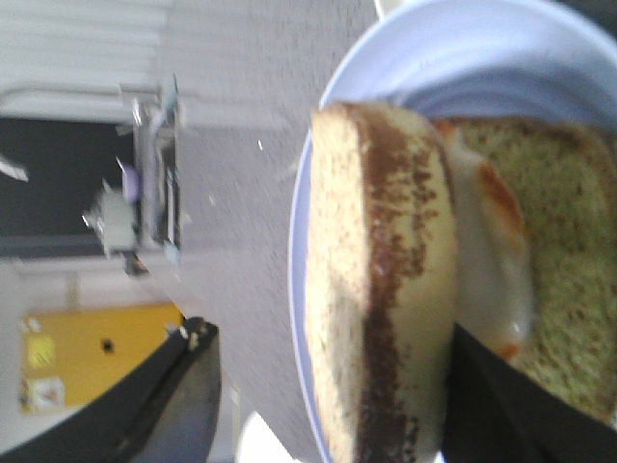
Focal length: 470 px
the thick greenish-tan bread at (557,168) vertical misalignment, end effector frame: Up: 40 mm
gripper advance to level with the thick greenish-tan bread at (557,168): 23 mm
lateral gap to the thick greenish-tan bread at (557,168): Right: 62 mm
